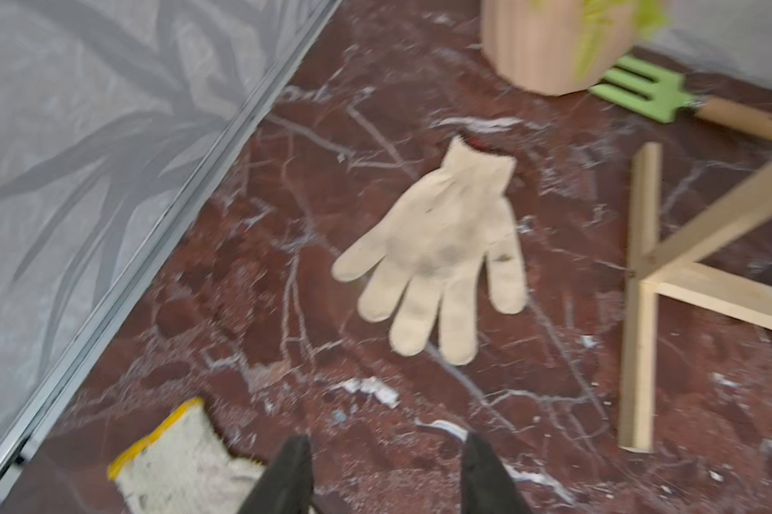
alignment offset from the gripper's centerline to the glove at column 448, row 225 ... 2.4 inches right / 3.3 inches down
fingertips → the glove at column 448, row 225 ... 11.7 inches
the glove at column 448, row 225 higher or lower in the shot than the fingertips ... higher
